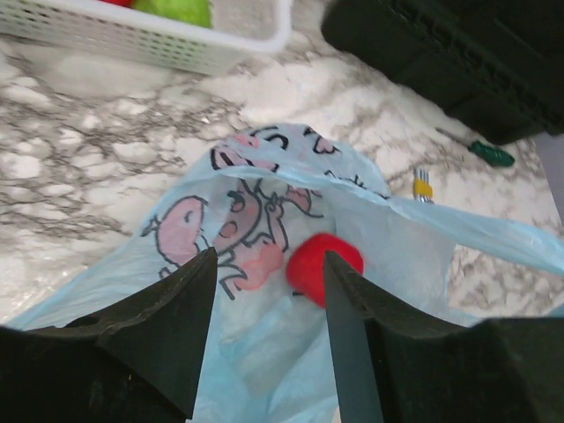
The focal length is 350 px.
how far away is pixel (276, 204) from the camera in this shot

39.2 centimeters

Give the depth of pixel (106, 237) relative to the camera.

31.1 centimeters

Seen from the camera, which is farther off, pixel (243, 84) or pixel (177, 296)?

pixel (243, 84)

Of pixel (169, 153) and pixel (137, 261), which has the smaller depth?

pixel (137, 261)

